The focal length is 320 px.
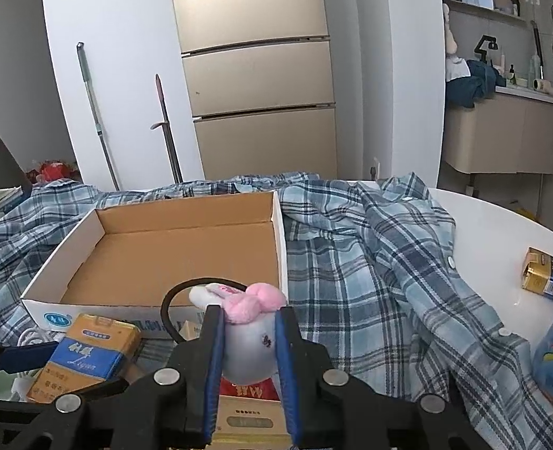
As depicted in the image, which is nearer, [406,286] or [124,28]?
[406,286]

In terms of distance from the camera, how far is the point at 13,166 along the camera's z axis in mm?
894

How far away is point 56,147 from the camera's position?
2854mm

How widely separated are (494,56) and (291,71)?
4.058 feet

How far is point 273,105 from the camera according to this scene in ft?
3.645

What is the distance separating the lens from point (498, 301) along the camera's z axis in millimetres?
251

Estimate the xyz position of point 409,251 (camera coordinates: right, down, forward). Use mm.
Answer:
(114, 22, 261)

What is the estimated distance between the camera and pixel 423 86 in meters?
1.123

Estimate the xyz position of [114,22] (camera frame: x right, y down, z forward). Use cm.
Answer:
(-81.8, -107.8, 130.4)

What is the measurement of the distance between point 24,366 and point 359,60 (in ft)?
5.711

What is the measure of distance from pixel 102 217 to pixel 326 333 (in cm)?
31.6

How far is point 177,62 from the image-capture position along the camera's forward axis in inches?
56.91

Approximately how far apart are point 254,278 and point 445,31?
1.315 meters

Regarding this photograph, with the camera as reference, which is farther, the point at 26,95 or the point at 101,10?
the point at 26,95

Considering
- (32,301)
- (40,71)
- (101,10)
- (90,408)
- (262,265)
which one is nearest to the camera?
(90,408)

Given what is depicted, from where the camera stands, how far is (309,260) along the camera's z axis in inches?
12.94

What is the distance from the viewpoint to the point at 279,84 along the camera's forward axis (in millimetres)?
1067

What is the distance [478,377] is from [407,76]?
48.83 inches

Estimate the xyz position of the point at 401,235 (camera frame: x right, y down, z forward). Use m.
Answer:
(0.114, 0.009, 0.279)

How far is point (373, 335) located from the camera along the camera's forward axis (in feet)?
0.762

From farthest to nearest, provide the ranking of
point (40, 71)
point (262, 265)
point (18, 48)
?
point (40, 71), point (18, 48), point (262, 265)

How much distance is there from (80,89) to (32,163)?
171.4 centimetres

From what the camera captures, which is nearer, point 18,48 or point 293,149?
point 293,149
